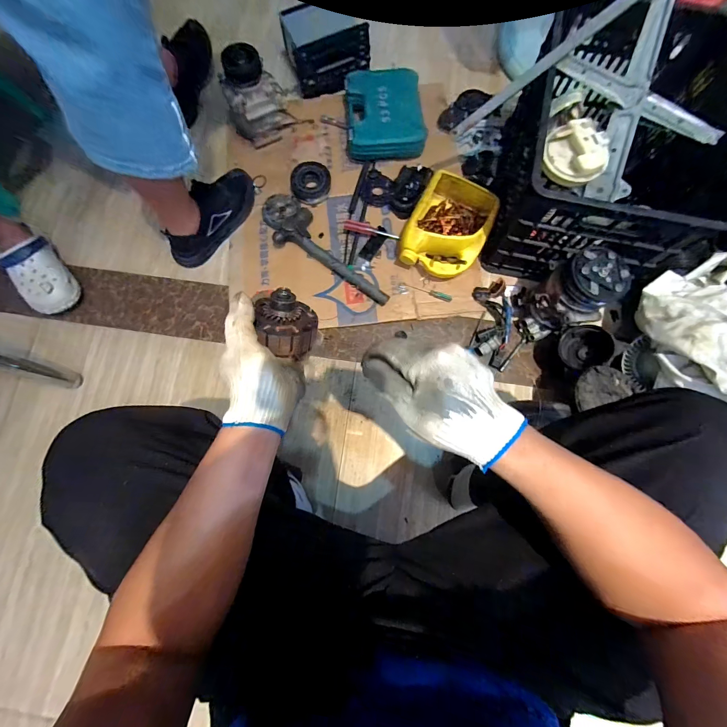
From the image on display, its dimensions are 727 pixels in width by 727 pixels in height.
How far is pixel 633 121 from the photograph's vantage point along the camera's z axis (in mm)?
618

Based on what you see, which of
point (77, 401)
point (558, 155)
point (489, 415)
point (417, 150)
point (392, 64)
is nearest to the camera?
point (489, 415)

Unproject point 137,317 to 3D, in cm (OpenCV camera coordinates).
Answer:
(-57.3, -11.7, 83.6)

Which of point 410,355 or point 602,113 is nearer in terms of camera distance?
point 410,355

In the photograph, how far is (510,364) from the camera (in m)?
0.79

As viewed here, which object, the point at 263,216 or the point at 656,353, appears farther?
the point at 263,216

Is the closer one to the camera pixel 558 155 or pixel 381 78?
pixel 558 155

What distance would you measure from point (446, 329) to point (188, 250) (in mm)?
678

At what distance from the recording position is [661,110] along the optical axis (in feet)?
1.97

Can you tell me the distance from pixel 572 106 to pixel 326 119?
635 mm

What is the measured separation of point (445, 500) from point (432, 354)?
22.96 inches

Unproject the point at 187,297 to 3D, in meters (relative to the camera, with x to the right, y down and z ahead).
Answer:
(-0.456, -0.170, 0.855)

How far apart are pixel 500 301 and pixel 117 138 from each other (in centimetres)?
81.2

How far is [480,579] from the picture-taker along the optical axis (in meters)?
0.36

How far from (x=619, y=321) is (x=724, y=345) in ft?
0.78

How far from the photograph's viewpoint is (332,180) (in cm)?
92.8

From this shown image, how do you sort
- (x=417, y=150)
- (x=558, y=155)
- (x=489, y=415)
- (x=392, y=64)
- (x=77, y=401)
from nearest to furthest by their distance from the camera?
(x=489, y=415), (x=558, y=155), (x=77, y=401), (x=417, y=150), (x=392, y=64)

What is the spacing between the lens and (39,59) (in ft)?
1.43

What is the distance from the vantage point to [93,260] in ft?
2.87

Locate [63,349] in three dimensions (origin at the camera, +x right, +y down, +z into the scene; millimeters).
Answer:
(-751, -36, 827)

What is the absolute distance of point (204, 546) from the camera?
289mm

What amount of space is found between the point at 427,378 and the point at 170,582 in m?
0.27

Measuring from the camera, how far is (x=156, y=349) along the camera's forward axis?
0.81m
